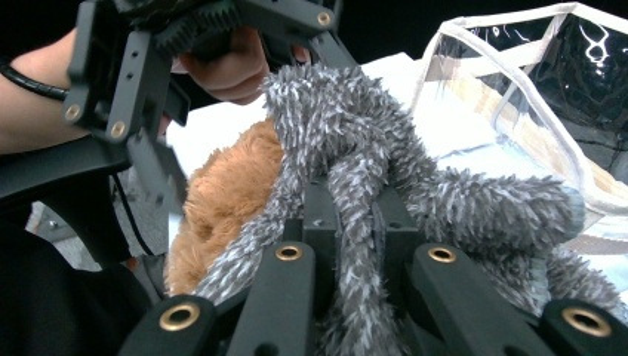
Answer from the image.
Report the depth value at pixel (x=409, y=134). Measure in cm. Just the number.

11.3

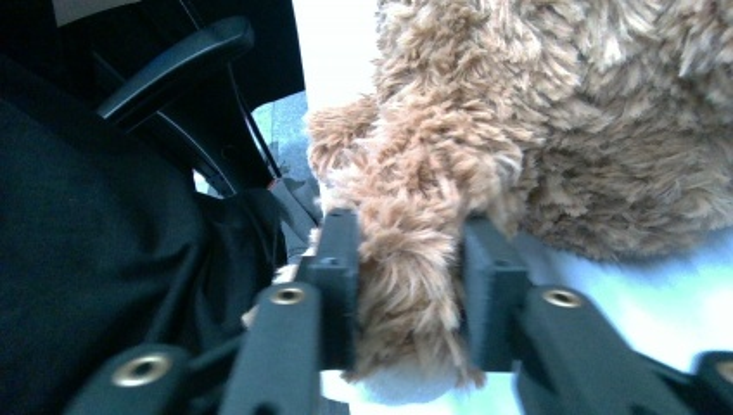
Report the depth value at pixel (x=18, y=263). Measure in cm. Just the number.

21.9

